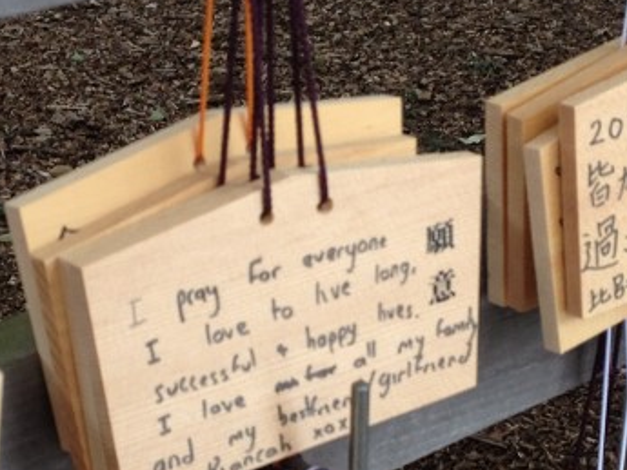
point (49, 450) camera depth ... 81.7 centimetres
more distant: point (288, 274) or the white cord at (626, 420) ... the white cord at (626, 420)
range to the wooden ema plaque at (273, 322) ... 78.1 centimetres
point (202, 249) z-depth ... 75.4 centimetres
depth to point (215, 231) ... 75.4 centimetres
